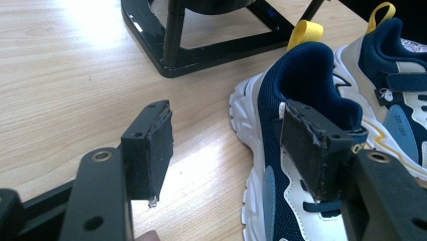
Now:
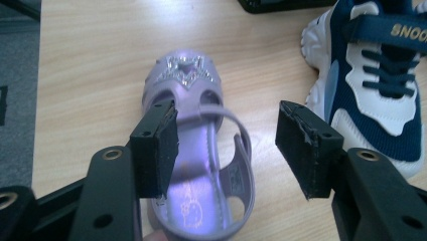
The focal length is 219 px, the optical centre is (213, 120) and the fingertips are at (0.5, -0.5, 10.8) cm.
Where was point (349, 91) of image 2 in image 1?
[290, 213]
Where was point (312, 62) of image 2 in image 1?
[244, 141]
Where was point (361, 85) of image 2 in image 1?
[301, 208]
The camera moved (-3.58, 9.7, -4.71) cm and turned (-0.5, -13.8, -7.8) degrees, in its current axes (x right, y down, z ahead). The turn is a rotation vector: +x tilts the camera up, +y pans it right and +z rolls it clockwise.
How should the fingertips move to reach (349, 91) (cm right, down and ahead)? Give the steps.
In image 1: (290, 213)
Lens distortion: small
Without the rotation = (290, 213) rotated by (0.5, 13.8, 7.8) degrees = (340, 236)
Disparity in y = 236 - 91 = 145 px
Pixels from centre = 236 - 120 = 116 px
Depth = (focal length · move down - pixels from centre · move ahead) / disparity = (219 · 9.7 - 116 · (-4.71)) / 145 = (2124.3 - (-546.36)) / 145 = 2670.66 / 145 = 18.4 cm
Right of the camera ≈ 11.6 cm
Down from the camera ≈ -2.4 cm
Offset = (right, down, depth) - fingertips = (11.6, -2.4, 18.4) - (0.5, -0.5, 10.8) = (11.1, -1.9, 7.6) cm
If I closed now, would that point be between the fingertips? no
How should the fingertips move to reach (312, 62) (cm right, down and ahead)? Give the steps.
In image 1: (244, 141)
Lens distortion: small
Without the rotation = (244, 141) rotated by (0.5, 13.8, 7.8) degrees = (297, 148)
Disparity in y = 148 - 62 = 86 px
Pixels from centre = 148 - 120 = 28 px
Depth = (focal length · move down - pixels from centre · move ahead) / disparity = (219 · 9.7 - 28 · (-4.71)) / 86 = (2124.3 - (-131.88)) / 86 = 2256.18 / 86 = 26.2 cm
Right of the camera ≈ 12.0 cm
Down from the camera ≈ -7.0 cm
Offset = (right, down, depth) - fingertips = (12.0, -7.0, 26.2) - (0.5, -0.5, 10.8) = (11.5, -6.5, 15.4) cm
If I closed now, would that point be between the fingertips? no
